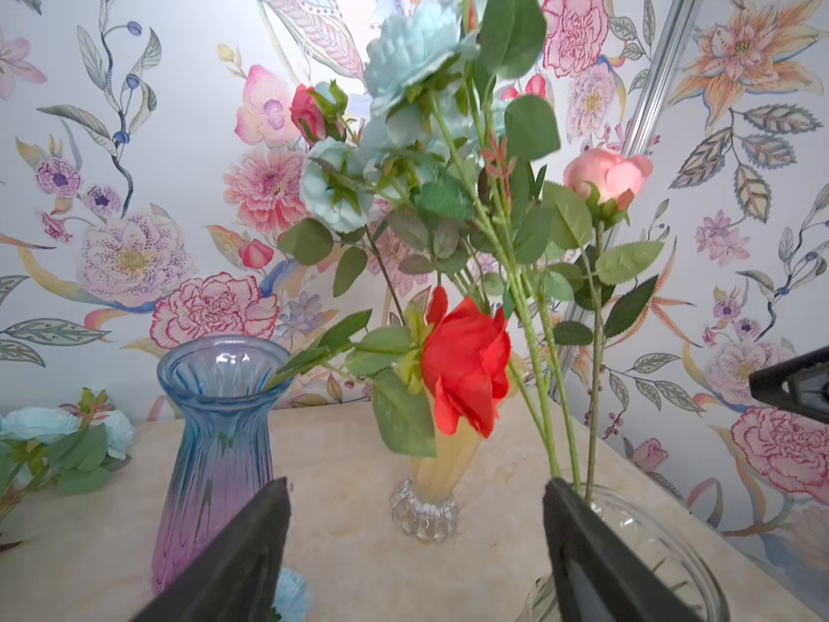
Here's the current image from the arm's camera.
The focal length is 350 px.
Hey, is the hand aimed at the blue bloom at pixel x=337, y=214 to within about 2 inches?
No.
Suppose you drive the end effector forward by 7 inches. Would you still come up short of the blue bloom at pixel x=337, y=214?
Yes.
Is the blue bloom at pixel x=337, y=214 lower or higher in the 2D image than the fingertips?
Higher.
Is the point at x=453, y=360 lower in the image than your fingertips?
No.
